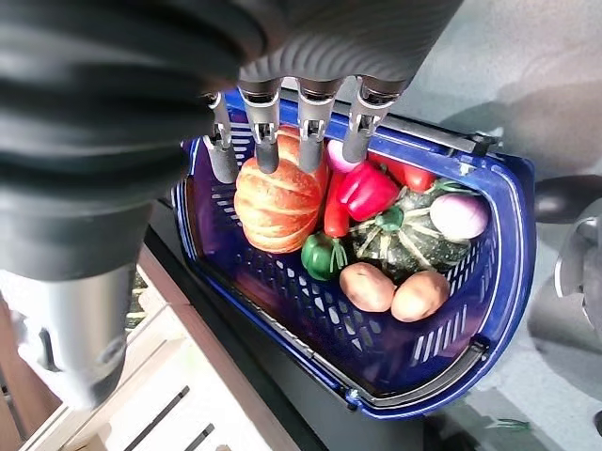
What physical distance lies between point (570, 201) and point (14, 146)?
737 mm

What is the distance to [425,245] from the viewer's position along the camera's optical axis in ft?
1.60

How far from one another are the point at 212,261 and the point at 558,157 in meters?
0.65

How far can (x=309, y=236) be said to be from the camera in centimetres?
56.4

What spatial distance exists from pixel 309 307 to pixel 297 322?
0.151 feet

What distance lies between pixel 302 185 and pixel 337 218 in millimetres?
91

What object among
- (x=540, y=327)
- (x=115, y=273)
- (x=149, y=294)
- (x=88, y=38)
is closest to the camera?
(x=88, y=38)

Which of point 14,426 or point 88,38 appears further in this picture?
point 14,426

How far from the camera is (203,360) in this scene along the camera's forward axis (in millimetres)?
419

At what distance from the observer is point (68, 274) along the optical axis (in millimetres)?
65

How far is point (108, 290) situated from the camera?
7.4 centimetres

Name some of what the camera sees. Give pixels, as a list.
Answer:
- striped squash (401,241)

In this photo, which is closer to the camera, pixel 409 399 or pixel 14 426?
pixel 409 399

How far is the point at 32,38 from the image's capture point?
0.04m

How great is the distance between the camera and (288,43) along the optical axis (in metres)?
0.07

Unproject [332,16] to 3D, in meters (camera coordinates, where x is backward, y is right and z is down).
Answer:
(-0.069, 0.010, -0.051)

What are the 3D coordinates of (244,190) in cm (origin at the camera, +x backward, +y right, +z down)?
(-49.9, -7.2, -8.3)

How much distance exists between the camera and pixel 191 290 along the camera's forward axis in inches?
19.78
